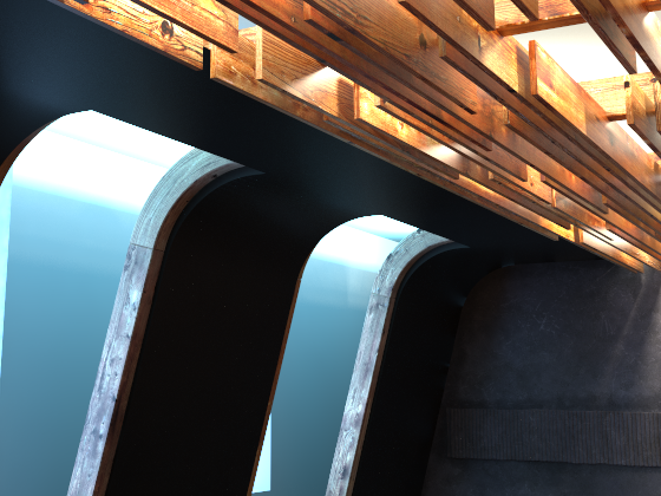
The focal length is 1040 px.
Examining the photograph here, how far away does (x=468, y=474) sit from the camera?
9959mm

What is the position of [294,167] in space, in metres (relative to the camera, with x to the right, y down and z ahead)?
(-0.19, -0.43, 5.48)

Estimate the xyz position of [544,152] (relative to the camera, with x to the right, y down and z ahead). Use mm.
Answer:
(943, -424, 4644)

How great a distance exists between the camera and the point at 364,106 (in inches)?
161

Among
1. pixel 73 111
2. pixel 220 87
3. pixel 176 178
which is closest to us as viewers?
pixel 220 87

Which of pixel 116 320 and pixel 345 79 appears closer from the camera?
pixel 345 79

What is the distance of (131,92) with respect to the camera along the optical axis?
4.07 m

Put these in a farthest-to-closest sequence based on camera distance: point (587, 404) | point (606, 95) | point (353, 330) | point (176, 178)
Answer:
point (353, 330) → point (587, 404) → point (176, 178) → point (606, 95)

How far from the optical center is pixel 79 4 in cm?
285

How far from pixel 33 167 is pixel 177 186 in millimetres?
1397

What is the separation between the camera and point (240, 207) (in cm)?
614

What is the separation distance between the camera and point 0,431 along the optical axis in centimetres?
626

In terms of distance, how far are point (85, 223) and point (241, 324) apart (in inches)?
52.8

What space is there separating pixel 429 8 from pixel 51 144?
438 centimetres

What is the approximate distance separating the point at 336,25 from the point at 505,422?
729 centimetres

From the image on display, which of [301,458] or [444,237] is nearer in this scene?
[444,237]

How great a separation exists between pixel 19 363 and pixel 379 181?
8.33 ft

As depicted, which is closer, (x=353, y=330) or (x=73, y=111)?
(x=73, y=111)

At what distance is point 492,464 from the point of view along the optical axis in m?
9.86

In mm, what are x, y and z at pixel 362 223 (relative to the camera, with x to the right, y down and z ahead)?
(327, -255, 10672)

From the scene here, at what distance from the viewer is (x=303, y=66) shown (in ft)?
12.4

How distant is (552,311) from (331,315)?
211cm

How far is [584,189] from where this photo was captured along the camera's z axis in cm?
576
